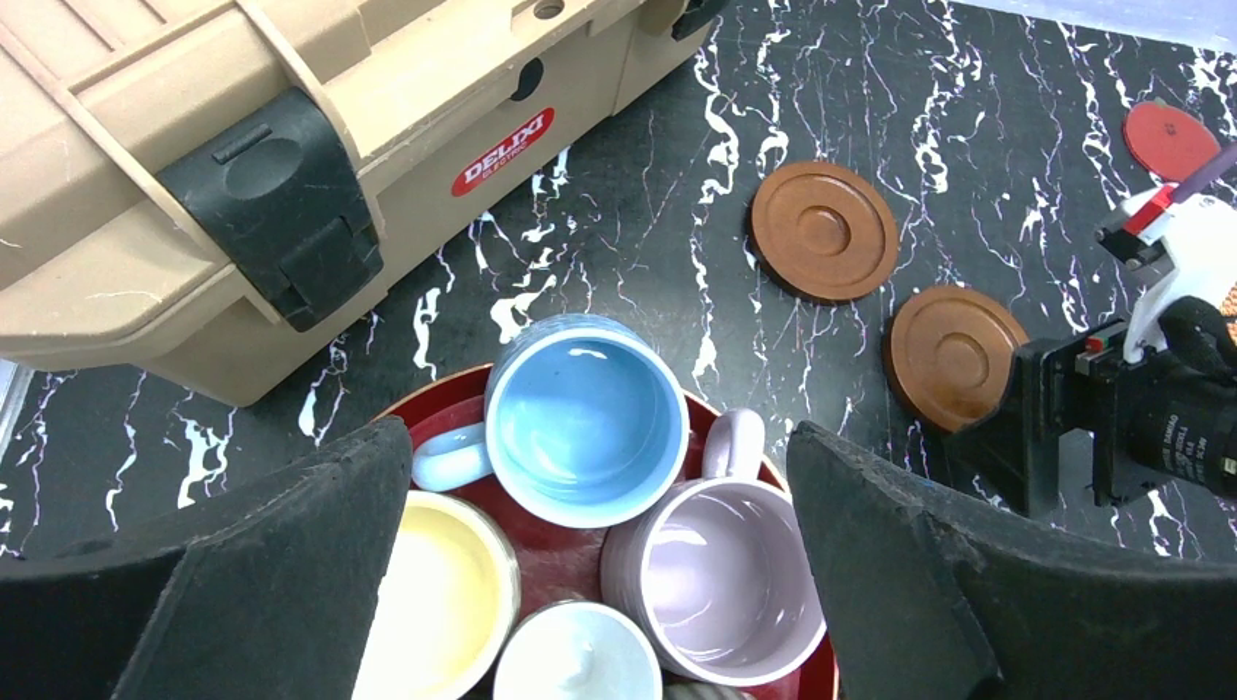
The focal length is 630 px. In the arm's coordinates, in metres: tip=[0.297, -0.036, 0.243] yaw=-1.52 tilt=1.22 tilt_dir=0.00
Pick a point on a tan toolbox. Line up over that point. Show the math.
Tan toolbox: pixel (256, 145)
Going straight down, the gripper lands at: (549, 501)
Gap right in the picture ~ -0.101 m
Gap up in the picture ~ 0.088 m
Picture right, in the arm's axes = (cos(yaw), sin(yaw)) = (cos(-1.52), sin(-1.52)) = (0.051, -0.999)
Picture up, in the arm's axes = (-sin(yaw), cos(yaw)) = (0.999, 0.051)
Move = gap right * picture right + gap up * picture up = -0.101 * (0.051, -0.999) + 0.088 * (0.999, 0.051) = (0.083, 0.105) m
New position = tip + move = (0.297, -0.036) + (0.083, 0.105) = (0.380, 0.069) m
Distance to move = sqrt(0.083**2 + 0.105**2) = 0.134 m
Already lined up (within 0.02 m)? 0.134 >= 0.02, so no
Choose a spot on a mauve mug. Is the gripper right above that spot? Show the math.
Mauve mug: pixel (706, 575)
Going straight down, the gripper lands at: (549, 501)
Gap right in the picture ~ 0.092 m
Gap up in the picture ~ -0.032 m
Picture right, in the arm's axes = (cos(yaw), sin(yaw)) = (cos(-1.52), sin(-1.52)) = (0.051, -0.999)
Picture up, in the arm's axes = (-sin(yaw), cos(yaw)) = (0.999, 0.051)
Move = gap right * picture right + gap up * picture up = 0.092 * (0.051, -0.999) + (-0.032) * (0.999, 0.051) = (-0.027, -0.094) m
New position = tip + move = (0.297, -0.036) + (-0.027, -0.094) = (0.270, -0.130) m
Distance to move = sqrt((-0.027)**2 + (-0.094)**2) = 0.098 m
Lined up (within 0.02 m)? 0.098 >= 0.02, so no
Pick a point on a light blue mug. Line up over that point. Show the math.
Light blue mug: pixel (578, 441)
Going straight down, the gripper lands at: (549, 501)
Gap right in the picture ~ 0.018 m
Gap up in the picture ~ 0.038 m
Picture right, in the arm's axes = (cos(yaw), sin(yaw)) = (cos(-1.52), sin(-1.52)) = (0.051, -0.999)
Picture up, in the arm's axes = (-sin(yaw), cos(yaw)) = (0.999, 0.051)
Move = gap right * picture right + gap up * picture up = 0.018 * (0.051, -0.999) + 0.038 * (0.999, 0.051) = (0.039, -0.016) m
New position = tip + move = (0.297, -0.036) + (0.039, -0.016) = (0.336, -0.052) m
Distance to move = sqrt(0.039**2 + (-0.016)**2) = 0.042 m
Already lined up (within 0.02 m)? 0.042 >= 0.02, so no
